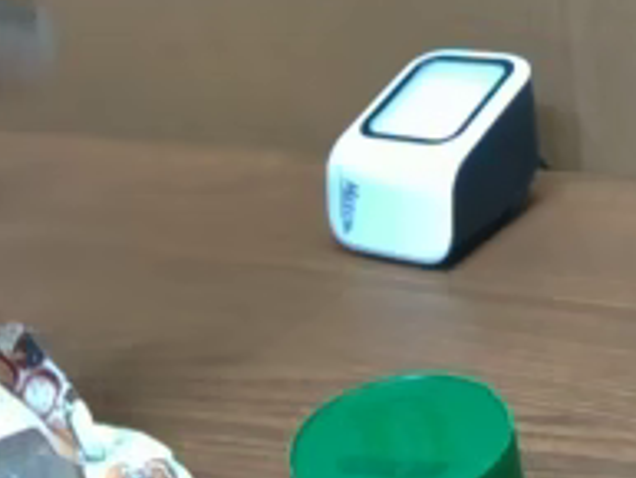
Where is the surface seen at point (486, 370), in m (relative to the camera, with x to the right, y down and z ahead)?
(0.079, 0.061, 0.493)

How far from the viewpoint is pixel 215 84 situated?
86.5cm

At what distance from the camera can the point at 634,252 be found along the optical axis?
1.871 feet

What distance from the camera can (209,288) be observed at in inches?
24.99

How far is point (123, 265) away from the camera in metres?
0.690

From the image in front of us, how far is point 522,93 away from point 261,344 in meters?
0.204

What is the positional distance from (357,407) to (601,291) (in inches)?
9.64

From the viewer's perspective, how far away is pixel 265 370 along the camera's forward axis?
0.537 meters

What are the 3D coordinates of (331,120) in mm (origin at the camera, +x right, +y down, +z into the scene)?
(14, -88, 805)

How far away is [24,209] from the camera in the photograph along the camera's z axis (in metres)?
0.822

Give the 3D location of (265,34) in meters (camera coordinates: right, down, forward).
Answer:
(-0.034, -0.151, 0.811)

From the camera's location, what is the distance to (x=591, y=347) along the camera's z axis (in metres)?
0.491

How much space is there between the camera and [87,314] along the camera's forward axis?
24.96 inches

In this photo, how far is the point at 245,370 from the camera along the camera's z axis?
54.1cm
